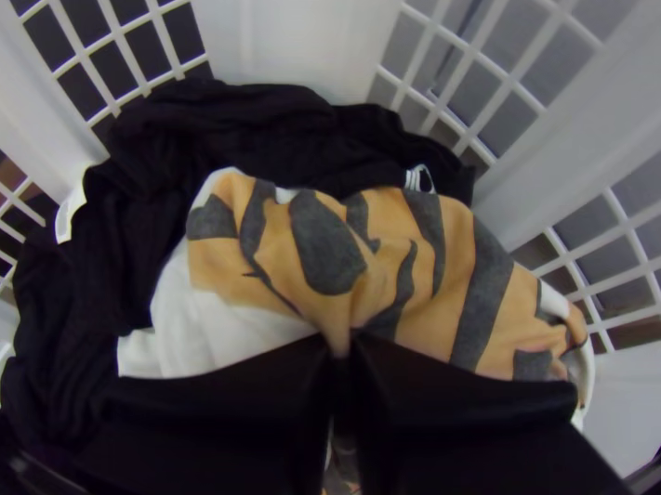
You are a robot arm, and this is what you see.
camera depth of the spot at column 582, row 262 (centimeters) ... 11.8
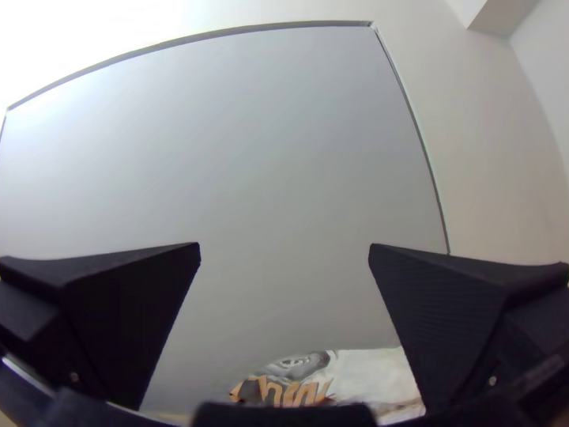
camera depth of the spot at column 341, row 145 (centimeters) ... 78.0
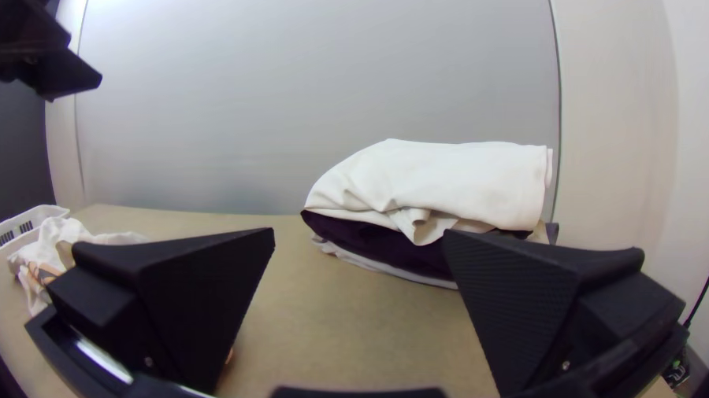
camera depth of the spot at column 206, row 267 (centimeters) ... 6.4
